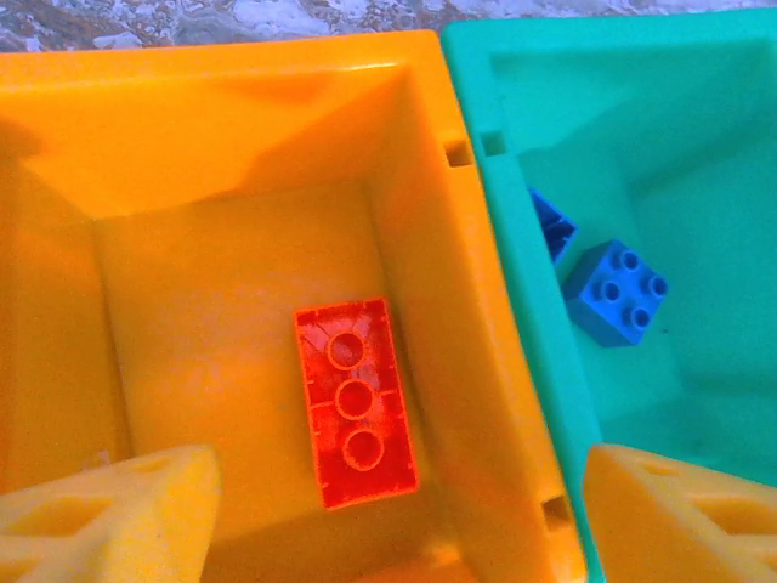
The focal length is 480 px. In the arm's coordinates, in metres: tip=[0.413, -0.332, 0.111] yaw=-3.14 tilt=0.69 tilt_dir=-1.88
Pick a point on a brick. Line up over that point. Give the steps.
Brick: at (355, 405)
Spot straight below the gripper: (353, 440)
Error right in the picture ≈ 0.001 m
Error up in the picture ≈ 0.012 m
Picture right, in the arm's axes = (cos(yaw), sin(yaw)) = (cos(-3.14), sin(-3.14)) = (-1.000, -0.002)
Picture up, in the arm's axes = (-sin(yaw), cos(yaw)) = (0.002, -1.000)
Move = error right × picture right + error up × picture up = 0.001 × (-1.000, -0.002) + 0.012 × (0.002, -1.000) = (-0.001, -0.012) m
Goal = tip + move = (0.413, -0.332) + (-0.001, -0.012) = (0.412, -0.344) m
Distance to move = √((-0.001)² + (-0.012)²) = 0.012 m
Lined up already (within 0.02 m)? 0.012 < 0.02, so yes
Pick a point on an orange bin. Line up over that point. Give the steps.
Orange bin: at (243, 134)
Spot straight below the gripper: (353, 440)
Error right in the picture ≈ -0.037 m
Error up in the picture ≈ 0.085 m
Picture right, in the arm's axes = (cos(yaw), sin(yaw)) = (cos(-3.14), sin(-3.14)) = (-1.000, -0.002)
Picture up, in the arm's axes = (-sin(yaw), cos(yaw)) = (0.002, -1.000)
Move = error right × picture right + error up × picture up = -0.037 × (-1.000, -0.002) + 0.085 × (0.002, -1.000) = (0.037, -0.085) m
Goal = tip + move = (0.413, -0.332) + (0.037, -0.085) = (0.450, -0.417) m
Distance to move = √(0.037² + (-0.085)²) = 0.093 m
Lined up already (within 0.02 m)? 0.093 ≥ 0.02, so no
